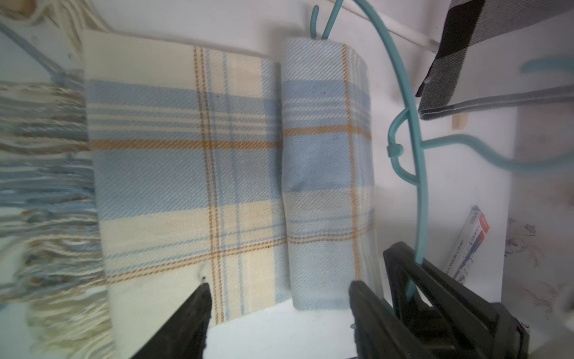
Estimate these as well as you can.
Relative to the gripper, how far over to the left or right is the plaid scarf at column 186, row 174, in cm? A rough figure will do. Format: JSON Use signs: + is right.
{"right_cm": -9}

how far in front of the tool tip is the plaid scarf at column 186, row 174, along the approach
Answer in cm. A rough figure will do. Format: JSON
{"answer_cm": 10}

